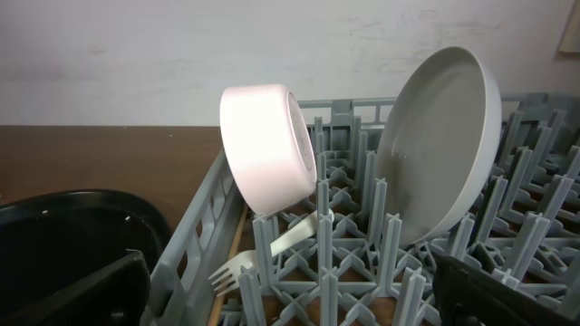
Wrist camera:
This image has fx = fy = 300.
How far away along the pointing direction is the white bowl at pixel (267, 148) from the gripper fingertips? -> around 128 millimeters
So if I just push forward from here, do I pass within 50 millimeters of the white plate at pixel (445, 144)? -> no
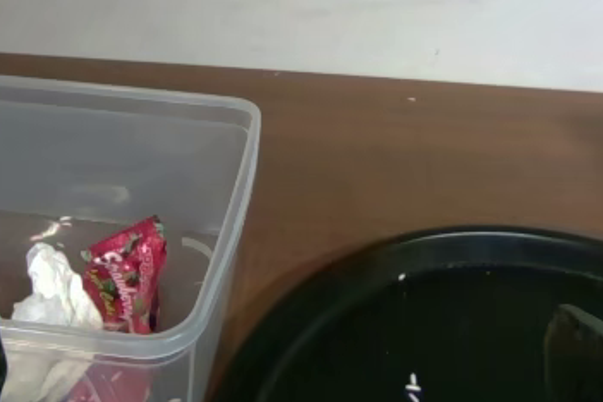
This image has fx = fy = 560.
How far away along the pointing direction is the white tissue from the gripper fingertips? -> around 143 millimeters
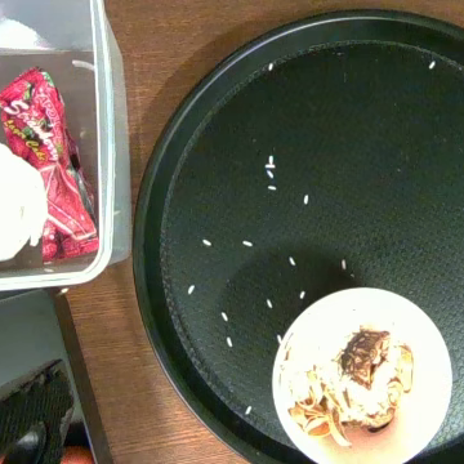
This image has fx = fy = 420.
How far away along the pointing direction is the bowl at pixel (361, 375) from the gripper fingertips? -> around 147 millimeters
